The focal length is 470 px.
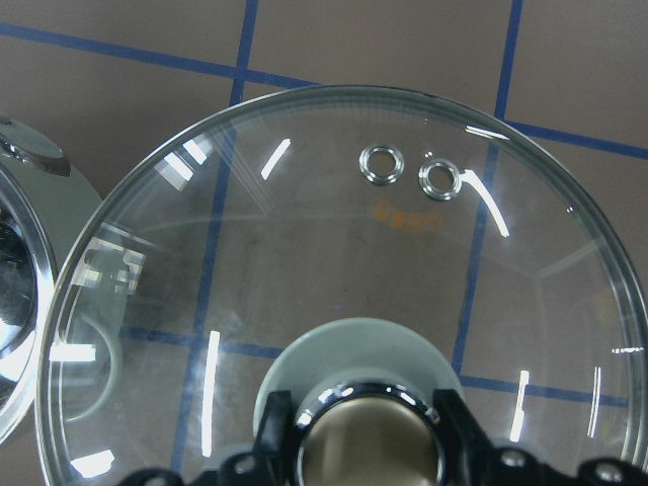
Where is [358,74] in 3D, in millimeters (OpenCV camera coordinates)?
(26, -147, 416)

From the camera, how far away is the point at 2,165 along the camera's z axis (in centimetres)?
27.0

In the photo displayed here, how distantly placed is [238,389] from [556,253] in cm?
15.7

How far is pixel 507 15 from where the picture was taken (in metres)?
0.427

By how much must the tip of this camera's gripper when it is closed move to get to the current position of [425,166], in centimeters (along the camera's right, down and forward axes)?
(3.0, -9.1, 4.0)

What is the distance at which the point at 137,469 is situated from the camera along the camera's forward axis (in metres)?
0.208

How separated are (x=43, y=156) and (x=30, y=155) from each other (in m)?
0.017

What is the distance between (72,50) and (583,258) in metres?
0.416

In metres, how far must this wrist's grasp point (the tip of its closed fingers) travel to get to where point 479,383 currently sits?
0.232

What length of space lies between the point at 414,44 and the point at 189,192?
302 mm

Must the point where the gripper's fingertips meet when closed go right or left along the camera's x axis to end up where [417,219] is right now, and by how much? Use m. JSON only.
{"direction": "right", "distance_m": 0.029}

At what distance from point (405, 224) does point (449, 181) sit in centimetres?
2.7

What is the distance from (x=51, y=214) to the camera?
28.4cm

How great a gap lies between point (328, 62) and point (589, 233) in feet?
0.954

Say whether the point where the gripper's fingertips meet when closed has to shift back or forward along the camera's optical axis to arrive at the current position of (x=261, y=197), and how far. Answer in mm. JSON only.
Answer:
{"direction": "forward", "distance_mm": 46}

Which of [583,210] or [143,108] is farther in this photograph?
[143,108]

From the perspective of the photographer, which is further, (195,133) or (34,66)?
(34,66)

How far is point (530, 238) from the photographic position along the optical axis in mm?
204

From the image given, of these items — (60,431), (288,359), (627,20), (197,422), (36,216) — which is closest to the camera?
(288,359)

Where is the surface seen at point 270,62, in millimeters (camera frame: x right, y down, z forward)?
(-52, -155, 409)

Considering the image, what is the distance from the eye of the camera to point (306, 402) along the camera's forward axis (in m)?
0.138

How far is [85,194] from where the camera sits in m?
0.350

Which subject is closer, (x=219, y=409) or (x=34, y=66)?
(x=219, y=409)

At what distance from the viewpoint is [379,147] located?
0.647ft

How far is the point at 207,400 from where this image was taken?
218 mm

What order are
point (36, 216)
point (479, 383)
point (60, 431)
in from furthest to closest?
point (479, 383) > point (36, 216) > point (60, 431)

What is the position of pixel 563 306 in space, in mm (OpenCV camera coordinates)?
(104, 30, 209)
